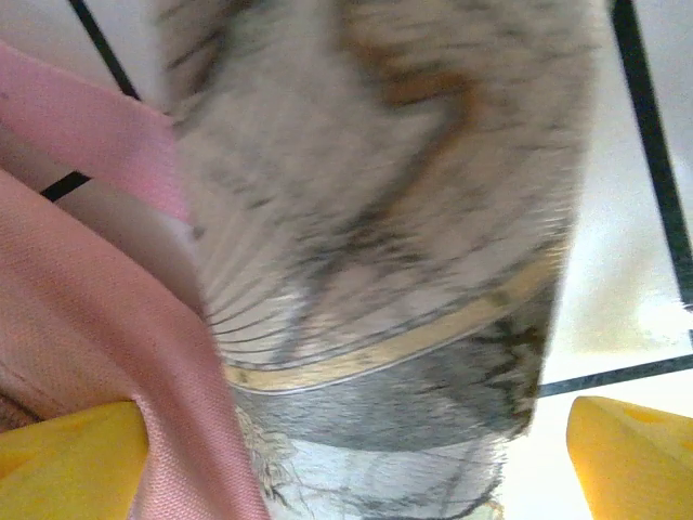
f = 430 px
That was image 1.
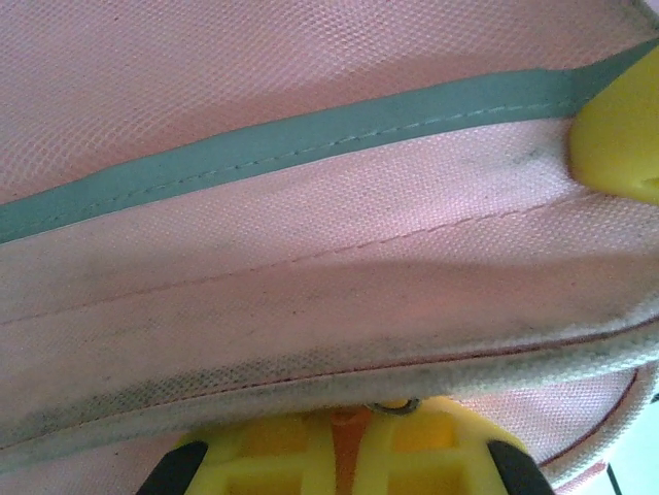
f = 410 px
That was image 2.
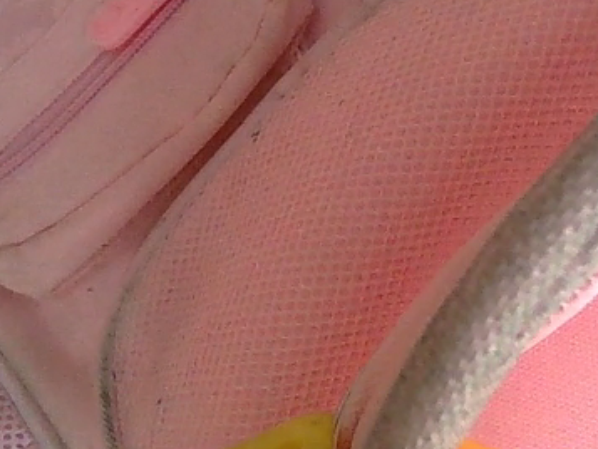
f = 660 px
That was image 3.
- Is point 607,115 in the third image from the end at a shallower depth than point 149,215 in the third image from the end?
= yep
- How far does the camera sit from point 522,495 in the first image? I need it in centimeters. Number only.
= 12.6
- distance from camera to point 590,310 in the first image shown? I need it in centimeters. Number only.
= 9.9
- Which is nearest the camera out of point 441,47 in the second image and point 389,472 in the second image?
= point 389,472 in the second image
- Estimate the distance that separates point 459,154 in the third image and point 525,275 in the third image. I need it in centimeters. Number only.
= 5.0
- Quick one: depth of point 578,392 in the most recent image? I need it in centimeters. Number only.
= 13.0
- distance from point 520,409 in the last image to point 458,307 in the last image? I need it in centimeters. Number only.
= 8.1
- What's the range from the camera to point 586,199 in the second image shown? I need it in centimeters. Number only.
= 7.8
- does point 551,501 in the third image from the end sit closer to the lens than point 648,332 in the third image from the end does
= nope
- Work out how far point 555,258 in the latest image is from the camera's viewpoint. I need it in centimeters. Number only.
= 5.6
